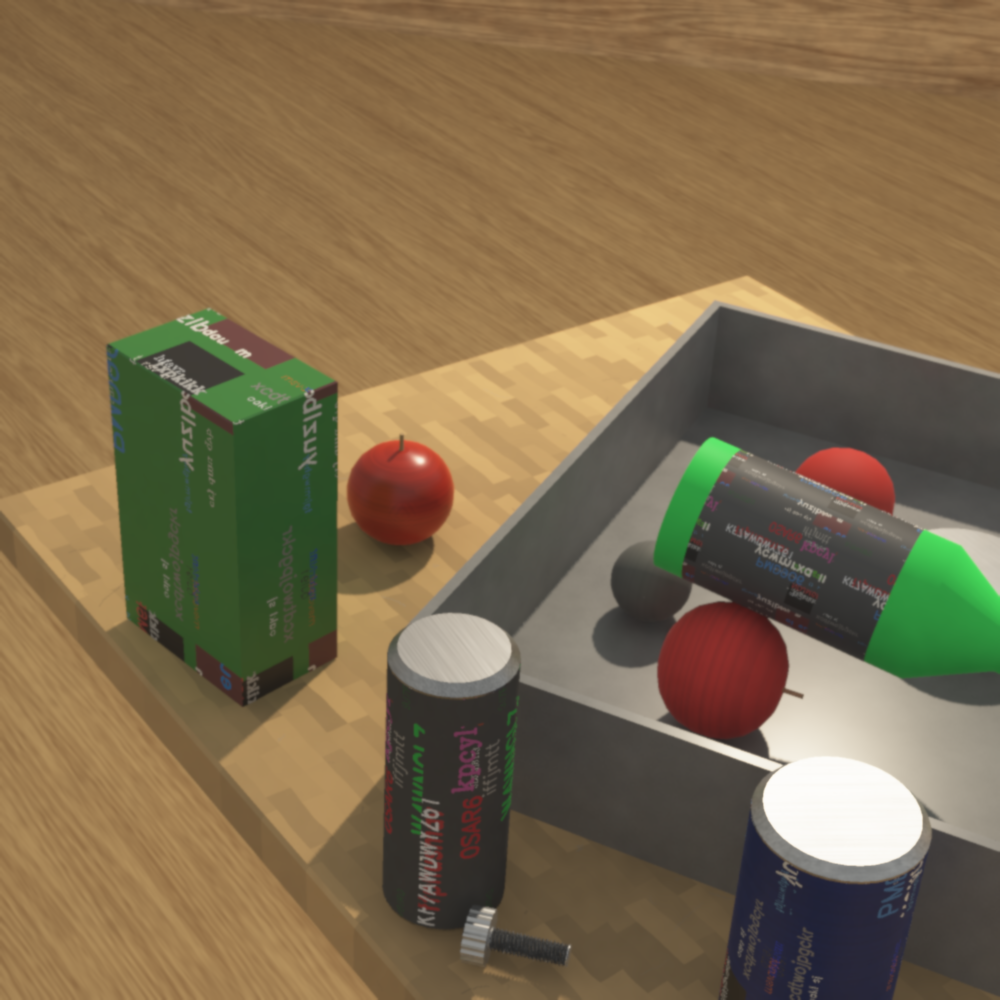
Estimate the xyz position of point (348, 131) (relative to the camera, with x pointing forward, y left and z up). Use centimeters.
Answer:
(347.9, 29.1, 70.8)

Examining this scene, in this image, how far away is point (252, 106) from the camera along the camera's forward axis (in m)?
3.56

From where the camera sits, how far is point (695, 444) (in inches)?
43.84

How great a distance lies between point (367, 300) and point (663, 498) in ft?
6.14

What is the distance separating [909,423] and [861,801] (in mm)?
467

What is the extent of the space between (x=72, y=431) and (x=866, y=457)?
170.2 centimetres

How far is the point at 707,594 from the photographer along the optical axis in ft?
3.22

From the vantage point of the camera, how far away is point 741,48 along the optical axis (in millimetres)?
3852

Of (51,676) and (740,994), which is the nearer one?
(740,994)

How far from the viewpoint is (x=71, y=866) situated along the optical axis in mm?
1801

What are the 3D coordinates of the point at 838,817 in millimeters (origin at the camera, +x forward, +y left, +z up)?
(661, -123, -116)

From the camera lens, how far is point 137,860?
181.3 centimetres

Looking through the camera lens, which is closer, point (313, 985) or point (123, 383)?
point (123, 383)

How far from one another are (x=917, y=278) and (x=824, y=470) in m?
2.16

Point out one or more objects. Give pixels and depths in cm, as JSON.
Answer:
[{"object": "can", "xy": [448, 768], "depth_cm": 71.4}, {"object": "ball", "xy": [647, 585], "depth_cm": 93.0}]

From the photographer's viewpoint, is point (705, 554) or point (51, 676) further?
point (51, 676)

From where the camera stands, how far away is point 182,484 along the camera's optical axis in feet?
2.79

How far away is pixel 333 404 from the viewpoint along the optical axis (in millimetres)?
839
